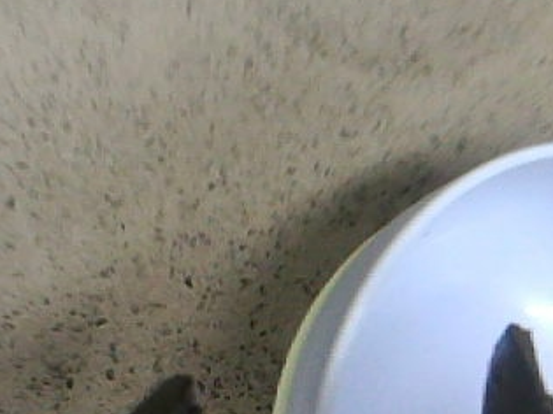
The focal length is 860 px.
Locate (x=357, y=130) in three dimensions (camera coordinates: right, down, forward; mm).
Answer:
(25, -24, 271)

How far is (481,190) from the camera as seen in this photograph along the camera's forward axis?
197 millimetres

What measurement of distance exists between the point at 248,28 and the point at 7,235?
0.313ft

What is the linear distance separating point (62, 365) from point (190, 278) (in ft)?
0.137

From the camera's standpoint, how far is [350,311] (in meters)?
0.164

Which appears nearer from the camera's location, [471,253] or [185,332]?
[471,253]

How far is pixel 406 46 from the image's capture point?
0.282m

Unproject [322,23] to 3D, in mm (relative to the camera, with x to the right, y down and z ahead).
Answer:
(15, -59, 279)

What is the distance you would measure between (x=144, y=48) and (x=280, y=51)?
41 millimetres

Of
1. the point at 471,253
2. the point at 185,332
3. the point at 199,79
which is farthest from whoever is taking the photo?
the point at 199,79

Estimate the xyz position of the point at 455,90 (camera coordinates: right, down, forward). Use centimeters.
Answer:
(5.9, -3.8, 28.0)

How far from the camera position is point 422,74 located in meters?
0.280

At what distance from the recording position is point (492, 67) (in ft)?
0.935

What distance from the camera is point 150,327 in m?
0.245

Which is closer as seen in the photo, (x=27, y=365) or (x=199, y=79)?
(x=27, y=365)

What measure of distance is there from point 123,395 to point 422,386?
0.081 metres

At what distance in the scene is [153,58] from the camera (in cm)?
26.8

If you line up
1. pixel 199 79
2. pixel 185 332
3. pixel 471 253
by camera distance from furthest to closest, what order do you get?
pixel 199 79, pixel 185 332, pixel 471 253

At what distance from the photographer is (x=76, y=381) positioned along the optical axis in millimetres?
238

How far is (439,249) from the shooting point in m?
0.223

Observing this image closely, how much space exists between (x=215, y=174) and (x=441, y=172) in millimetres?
72

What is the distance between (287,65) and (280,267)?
0.065 metres
